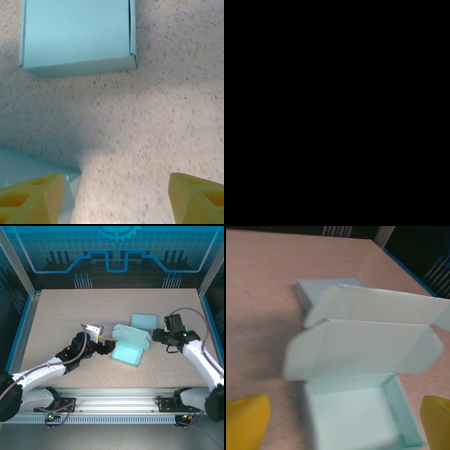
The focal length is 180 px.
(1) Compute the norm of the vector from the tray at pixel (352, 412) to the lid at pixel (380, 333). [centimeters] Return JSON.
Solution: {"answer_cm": 13.5}
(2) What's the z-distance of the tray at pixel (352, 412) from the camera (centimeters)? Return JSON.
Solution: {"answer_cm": 27.2}
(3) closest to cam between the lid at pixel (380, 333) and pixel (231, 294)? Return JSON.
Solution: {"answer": "lid at pixel (380, 333)"}
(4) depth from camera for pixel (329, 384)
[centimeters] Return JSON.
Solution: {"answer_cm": 26.1}
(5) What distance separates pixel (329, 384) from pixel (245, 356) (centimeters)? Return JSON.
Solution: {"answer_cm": 13.2}
